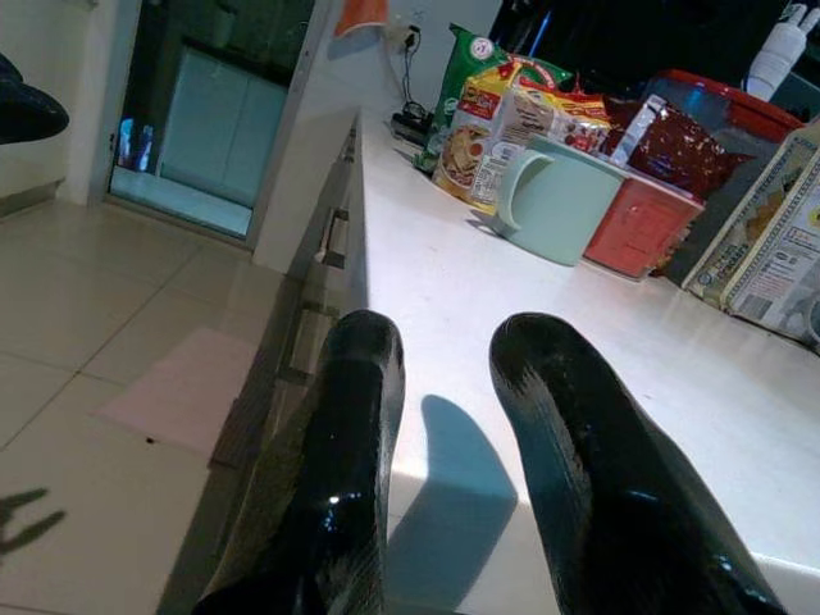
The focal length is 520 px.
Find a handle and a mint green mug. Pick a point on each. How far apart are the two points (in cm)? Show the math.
Handle: at (528, 159), depth ≈ 37.4 cm
Mint green mug: at (556, 192), depth ≈ 38.7 cm
Difference across the image ≈ 3.2 cm
Depth difference = 38.7 − 37.4 = 1.3 cm
Straight-line distance = √(difference across the image² + depth difference²) = √(3.2² + 1.3²) = 3.5 cm
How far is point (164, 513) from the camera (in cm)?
91.4
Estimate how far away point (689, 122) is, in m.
0.557
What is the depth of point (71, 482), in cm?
90.2
